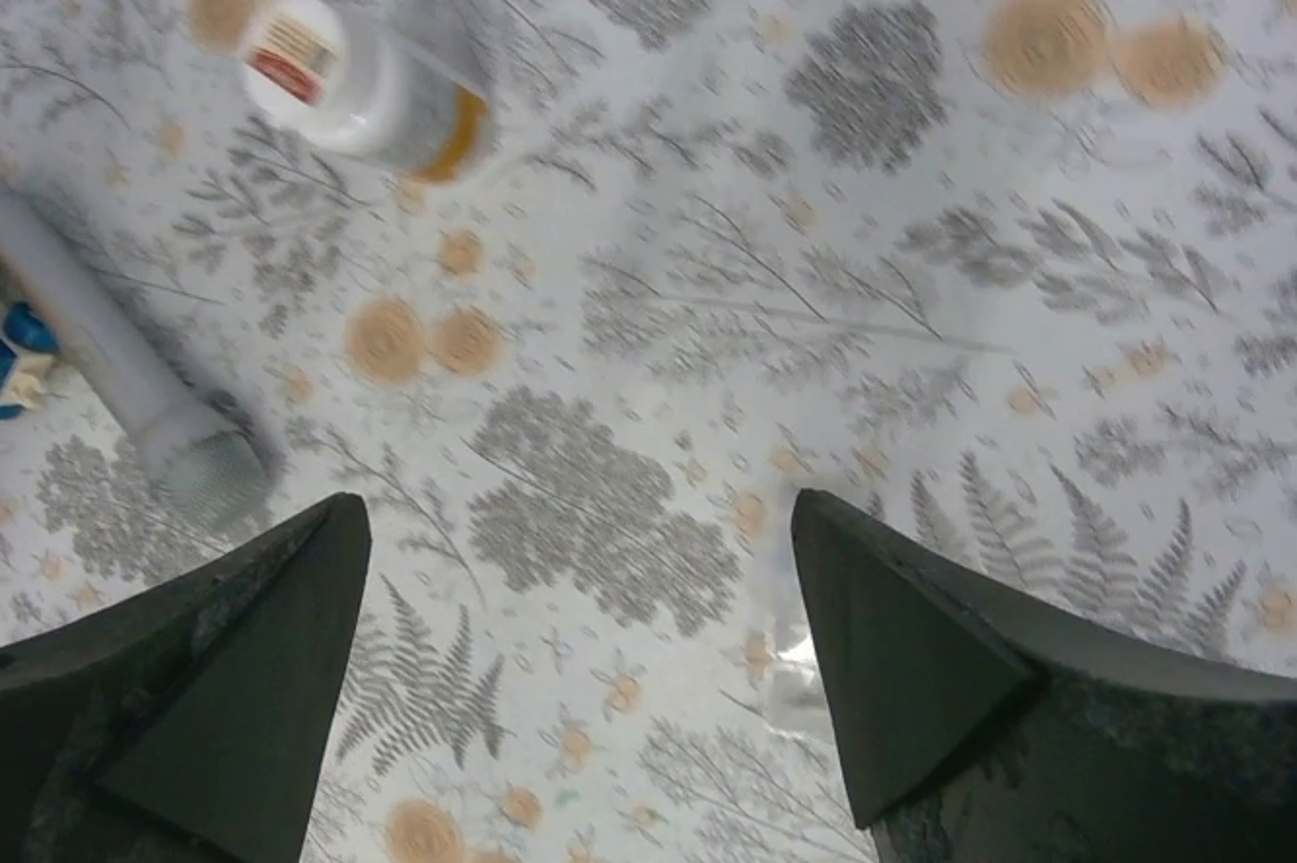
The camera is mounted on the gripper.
width across the pill bottle near (349, 86) - 46mm.
the pill bottle near (349, 86) observed depth - 270mm.
the pill bottle near (349, 86) length - 100mm.
